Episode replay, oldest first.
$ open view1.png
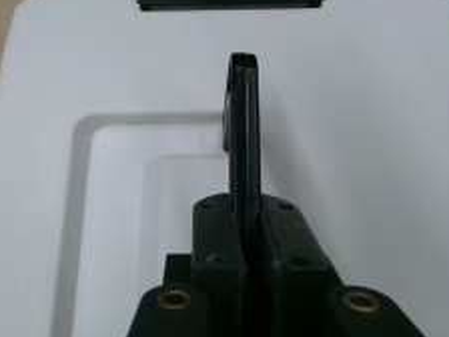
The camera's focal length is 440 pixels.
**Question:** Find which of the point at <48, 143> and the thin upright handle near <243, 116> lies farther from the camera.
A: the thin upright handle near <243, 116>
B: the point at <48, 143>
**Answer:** B

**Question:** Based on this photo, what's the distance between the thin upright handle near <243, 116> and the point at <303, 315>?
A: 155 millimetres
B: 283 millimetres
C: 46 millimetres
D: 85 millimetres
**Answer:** C

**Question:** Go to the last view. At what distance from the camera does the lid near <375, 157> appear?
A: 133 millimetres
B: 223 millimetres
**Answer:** A

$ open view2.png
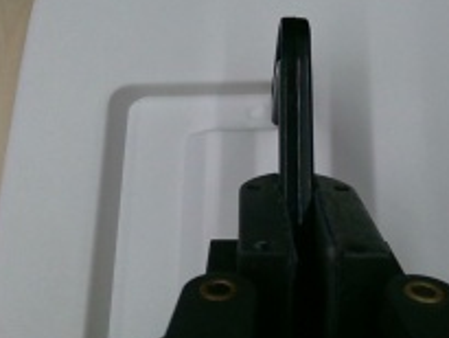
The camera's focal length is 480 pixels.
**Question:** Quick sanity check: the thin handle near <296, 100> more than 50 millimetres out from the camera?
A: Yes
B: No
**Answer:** A

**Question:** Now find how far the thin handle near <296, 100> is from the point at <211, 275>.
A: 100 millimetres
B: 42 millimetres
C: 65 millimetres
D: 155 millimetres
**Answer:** B

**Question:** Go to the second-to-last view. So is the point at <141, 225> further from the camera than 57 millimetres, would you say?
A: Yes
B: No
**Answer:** A

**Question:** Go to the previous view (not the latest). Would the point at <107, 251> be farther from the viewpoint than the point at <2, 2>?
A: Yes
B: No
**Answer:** B

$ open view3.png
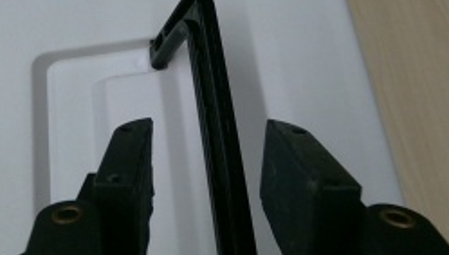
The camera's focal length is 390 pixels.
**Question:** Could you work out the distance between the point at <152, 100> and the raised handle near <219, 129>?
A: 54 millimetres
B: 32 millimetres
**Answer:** A

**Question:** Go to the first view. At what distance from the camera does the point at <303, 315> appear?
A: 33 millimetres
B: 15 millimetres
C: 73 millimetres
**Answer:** C

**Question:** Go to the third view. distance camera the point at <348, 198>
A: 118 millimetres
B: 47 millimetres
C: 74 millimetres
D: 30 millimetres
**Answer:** C

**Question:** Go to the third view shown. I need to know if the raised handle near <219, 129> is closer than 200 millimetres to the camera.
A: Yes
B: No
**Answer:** A

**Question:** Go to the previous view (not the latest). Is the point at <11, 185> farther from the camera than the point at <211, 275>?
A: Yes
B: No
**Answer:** A

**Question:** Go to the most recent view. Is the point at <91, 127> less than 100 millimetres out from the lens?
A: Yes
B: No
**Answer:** B

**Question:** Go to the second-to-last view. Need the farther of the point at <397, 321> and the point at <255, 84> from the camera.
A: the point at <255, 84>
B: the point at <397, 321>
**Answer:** A

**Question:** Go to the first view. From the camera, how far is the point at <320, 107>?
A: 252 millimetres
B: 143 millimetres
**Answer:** B

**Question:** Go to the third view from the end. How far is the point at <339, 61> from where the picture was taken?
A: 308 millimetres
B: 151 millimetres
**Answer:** B

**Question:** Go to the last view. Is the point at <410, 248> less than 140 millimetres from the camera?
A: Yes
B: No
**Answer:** A

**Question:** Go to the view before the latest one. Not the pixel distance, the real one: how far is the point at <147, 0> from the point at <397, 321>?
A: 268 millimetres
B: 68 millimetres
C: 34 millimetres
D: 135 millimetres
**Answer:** D

